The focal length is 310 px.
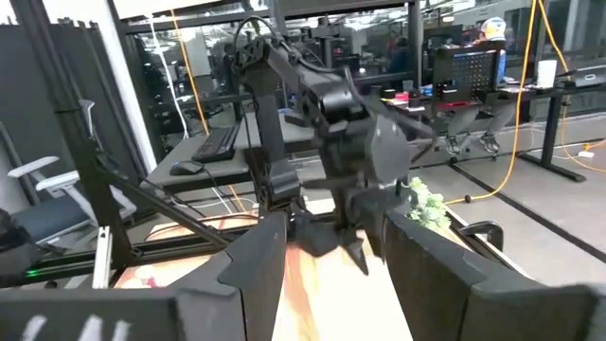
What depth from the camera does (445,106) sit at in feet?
7.559

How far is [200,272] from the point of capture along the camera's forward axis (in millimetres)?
64

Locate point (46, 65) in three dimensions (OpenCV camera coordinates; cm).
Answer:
(-45.1, -17.8, 52.0)

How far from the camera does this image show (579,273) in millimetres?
1589

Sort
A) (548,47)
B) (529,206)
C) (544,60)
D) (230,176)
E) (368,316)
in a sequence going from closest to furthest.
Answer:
1. (368,316)
2. (230,176)
3. (529,206)
4. (544,60)
5. (548,47)

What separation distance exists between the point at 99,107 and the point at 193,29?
1.315 metres

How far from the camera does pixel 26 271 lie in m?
0.662

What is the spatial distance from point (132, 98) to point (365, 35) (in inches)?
102.87

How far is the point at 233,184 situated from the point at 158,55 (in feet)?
9.830

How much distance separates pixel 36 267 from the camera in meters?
0.680

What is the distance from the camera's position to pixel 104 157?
0.601 m

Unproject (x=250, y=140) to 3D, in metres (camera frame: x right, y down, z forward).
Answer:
(-0.199, -0.097, 1.027)

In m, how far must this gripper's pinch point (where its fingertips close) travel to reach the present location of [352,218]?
0.296

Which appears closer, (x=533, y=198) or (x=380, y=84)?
(x=533, y=198)

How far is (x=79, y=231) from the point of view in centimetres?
173.4

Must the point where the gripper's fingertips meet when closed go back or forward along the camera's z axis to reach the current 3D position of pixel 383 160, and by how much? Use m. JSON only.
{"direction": "forward", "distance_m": 0.249}

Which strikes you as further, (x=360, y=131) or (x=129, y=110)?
(x=129, y=110)

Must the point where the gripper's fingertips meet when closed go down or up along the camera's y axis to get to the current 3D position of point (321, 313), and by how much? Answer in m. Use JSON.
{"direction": "down", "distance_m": 0.213}

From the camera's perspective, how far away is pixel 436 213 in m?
0.541

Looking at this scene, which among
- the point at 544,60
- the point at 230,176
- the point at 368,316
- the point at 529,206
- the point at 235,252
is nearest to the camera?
the point at 235,252

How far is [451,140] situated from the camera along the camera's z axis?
131.83 inches

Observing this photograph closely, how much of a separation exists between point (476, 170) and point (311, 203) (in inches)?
105.04

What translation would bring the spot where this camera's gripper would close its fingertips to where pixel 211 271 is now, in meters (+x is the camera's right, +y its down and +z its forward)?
(-0.031, 0.003, -0.045)

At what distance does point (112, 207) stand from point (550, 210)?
2624mm

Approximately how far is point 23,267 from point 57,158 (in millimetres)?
1583

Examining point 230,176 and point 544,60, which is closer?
point 230,176

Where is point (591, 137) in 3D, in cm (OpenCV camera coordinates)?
(301.1, -34.0, 324.8)
